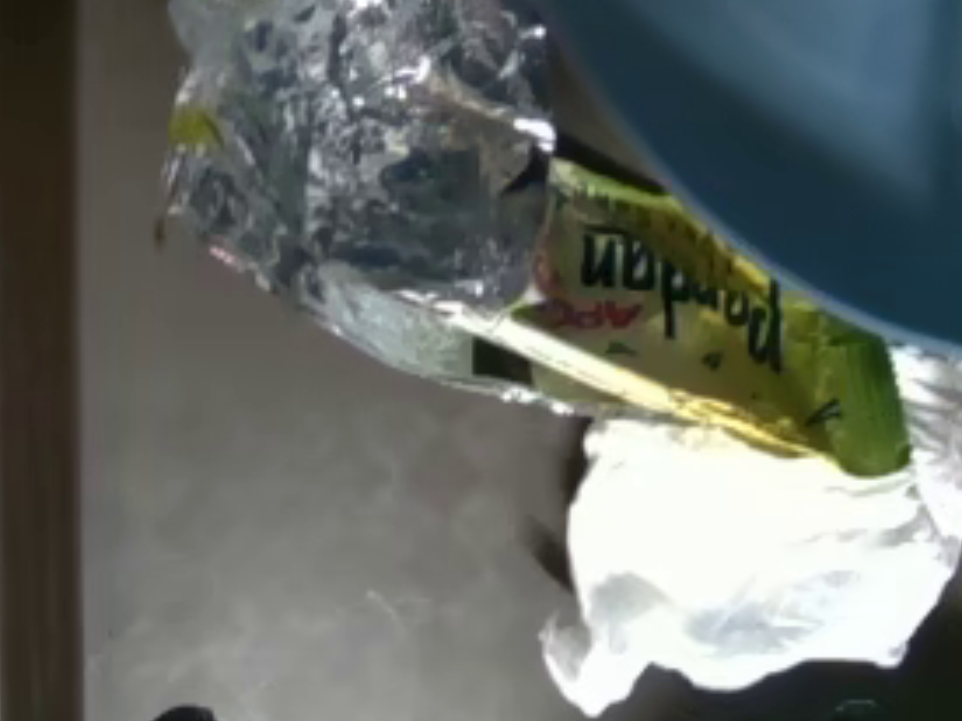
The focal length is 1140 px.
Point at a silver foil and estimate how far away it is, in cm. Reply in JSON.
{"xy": [358, 131], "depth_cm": 18.7}
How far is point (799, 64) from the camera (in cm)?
20.9
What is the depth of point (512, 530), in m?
0.22
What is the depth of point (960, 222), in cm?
20.8
